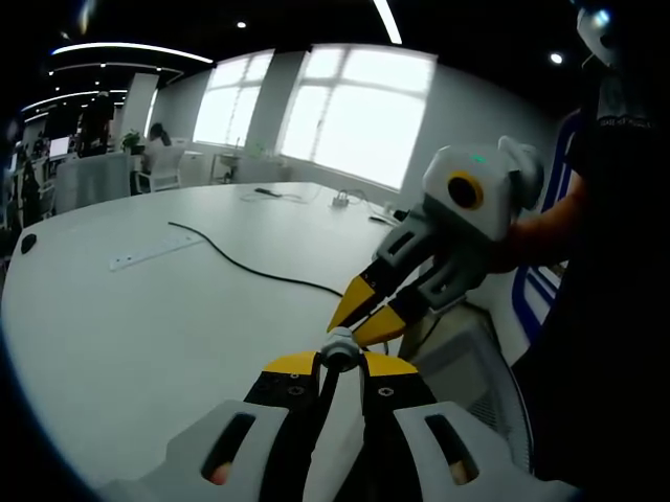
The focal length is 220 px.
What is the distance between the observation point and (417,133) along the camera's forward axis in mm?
2054

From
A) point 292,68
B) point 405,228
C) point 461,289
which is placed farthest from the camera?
point 292,68

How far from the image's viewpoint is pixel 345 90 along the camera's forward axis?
2.269 m

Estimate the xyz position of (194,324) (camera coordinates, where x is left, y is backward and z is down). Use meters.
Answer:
(0.244, -0.301, 0.120)

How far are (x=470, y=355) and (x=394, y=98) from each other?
271.9 centimetres

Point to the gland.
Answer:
(341, 347)

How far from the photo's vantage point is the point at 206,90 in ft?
10.240

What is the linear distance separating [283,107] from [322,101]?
0.619 m

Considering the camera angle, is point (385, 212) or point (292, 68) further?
point (292, 68)

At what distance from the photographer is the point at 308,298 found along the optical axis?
47.6 centimetres

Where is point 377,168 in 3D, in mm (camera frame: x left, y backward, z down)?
(-443, -2417, -986)

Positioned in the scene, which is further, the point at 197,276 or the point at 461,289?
the point at 197,276

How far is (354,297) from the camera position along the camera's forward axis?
0.163 m

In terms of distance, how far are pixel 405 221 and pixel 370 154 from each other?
98.93 inches

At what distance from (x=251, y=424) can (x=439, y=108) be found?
2675 millimetres

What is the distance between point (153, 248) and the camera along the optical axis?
0.431 m

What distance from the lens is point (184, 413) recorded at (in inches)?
6.54

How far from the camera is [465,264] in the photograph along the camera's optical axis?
0.149 metres
